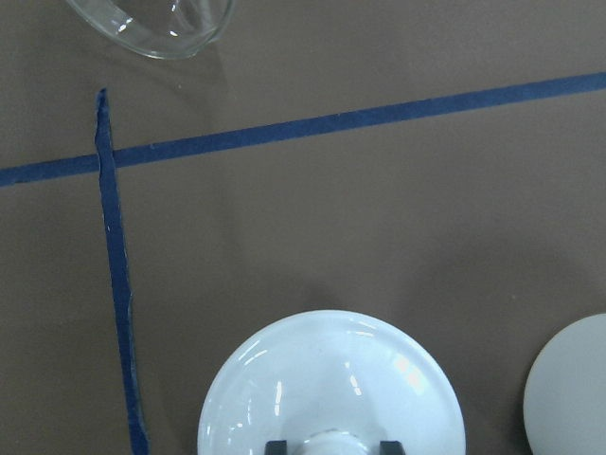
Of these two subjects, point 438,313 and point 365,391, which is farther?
point 438,313

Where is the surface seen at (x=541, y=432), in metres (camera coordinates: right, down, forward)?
(0.116, 0.099, 0.213)

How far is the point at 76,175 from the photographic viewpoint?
0.776 ft

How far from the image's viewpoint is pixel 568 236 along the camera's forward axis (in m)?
0.234

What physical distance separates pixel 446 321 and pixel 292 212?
0.099m

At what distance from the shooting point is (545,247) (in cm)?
23.4

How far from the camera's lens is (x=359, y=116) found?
0.240 m

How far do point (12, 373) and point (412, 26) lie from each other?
0.284m

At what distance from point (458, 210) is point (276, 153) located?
10.2cm

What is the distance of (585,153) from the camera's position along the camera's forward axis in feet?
0.784

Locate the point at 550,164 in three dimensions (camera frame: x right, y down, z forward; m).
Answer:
(0.134, -0.035, 0.238)

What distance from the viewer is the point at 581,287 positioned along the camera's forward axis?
23.2 centimetres

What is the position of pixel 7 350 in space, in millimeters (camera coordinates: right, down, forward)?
(-154, 63, 228)

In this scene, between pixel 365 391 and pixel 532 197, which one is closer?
pixel 365 391

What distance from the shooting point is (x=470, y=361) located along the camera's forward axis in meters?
0.228

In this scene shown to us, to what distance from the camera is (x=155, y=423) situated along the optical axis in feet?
0.735

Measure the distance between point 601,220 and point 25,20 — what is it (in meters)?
0.337

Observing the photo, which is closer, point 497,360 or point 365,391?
point 365,391

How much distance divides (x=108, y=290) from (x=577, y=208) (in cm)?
25.3

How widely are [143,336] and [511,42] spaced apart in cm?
25.7

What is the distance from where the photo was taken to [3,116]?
24.0 cm
